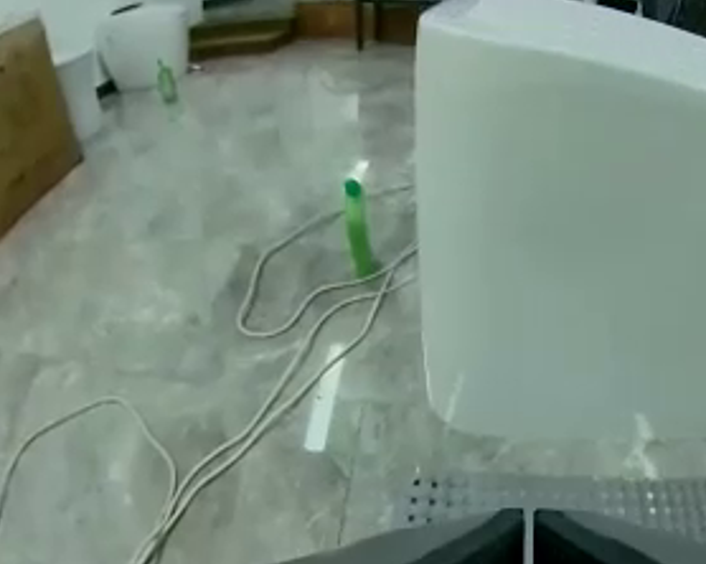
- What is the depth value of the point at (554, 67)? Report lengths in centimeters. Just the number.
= 20.5
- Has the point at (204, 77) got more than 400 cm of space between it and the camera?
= nope
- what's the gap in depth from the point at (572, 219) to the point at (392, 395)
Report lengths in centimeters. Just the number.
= 38.2
